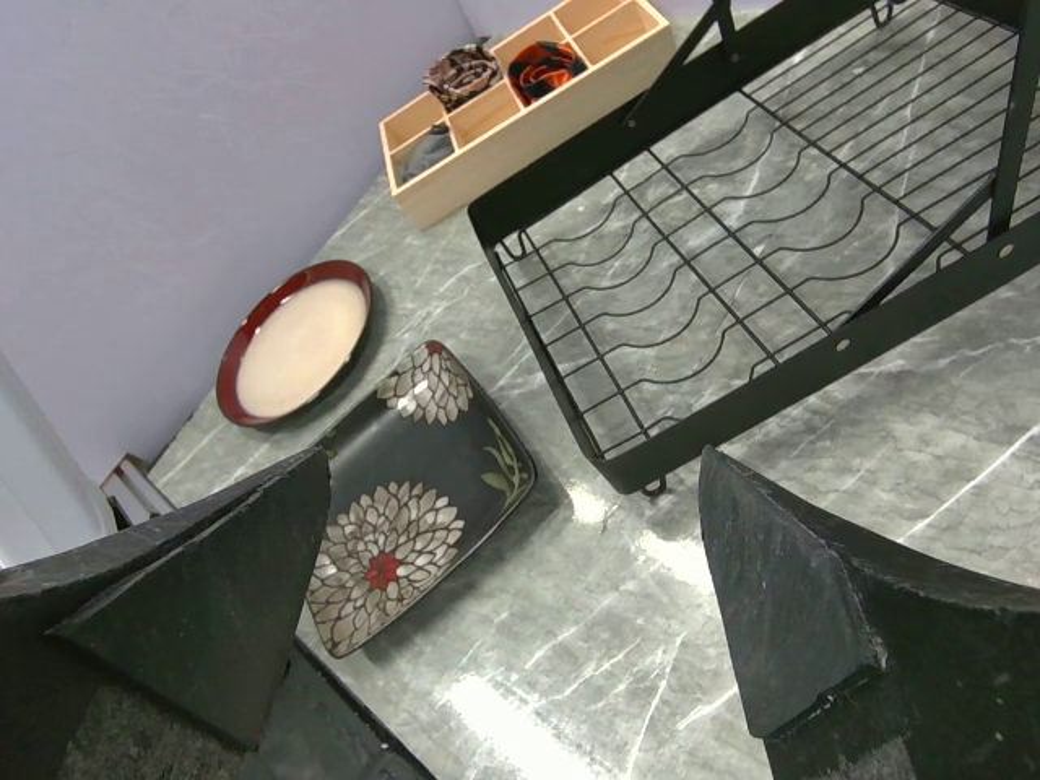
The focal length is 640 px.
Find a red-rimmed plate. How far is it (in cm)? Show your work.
Location: (337, 268)
Edge pixels: (225, 415), (366, 273)
Apparent span = sqrt((366 - 225)**2 + (415 - 273)**2) = 200 px
Physical span ~ 20.1 cm
Distance from the camera = focal length * physical span / apparent span = 640 * 20.1 / 200 = 64.3 cm
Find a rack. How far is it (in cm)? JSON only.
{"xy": [771, 218], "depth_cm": 47.3}
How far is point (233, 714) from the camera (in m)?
0.104
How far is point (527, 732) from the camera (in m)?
0.370
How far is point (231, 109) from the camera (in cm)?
69.2
